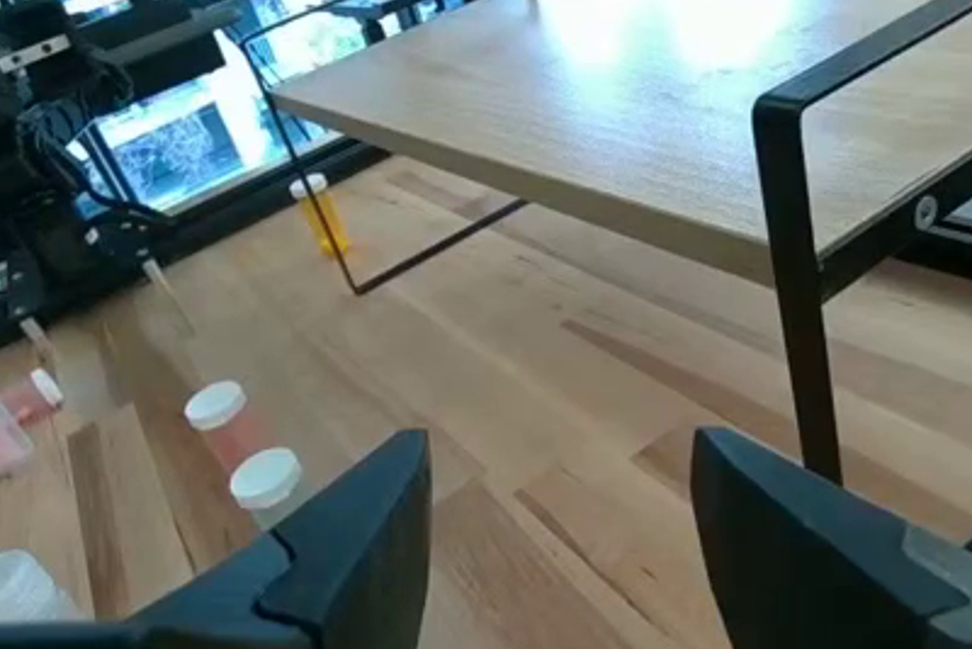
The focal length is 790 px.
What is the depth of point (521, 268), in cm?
51.1
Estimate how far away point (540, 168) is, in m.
0.239
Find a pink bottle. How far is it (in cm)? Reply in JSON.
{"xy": [222, 419], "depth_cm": 34.8}
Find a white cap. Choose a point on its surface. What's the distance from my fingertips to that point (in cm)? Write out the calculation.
Where the fingertips would meet: pixel (576, 459), depth ≈ 10.9 cm
White cap: pixel (266, 480), depth ≈ 29.3 cm
Forward = object depth − fingertip depth = 29.3 − 10.9 = 18.4 cm
Right of the fingertips ≈ -9.8 cm
Down from the fingertips ≈ 3.9 cm
Distance = √(forward² + right² + down²) = √(18.4² + (-9.8)² + 3.9²) = 21.2 cm
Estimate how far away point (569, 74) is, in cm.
31.6
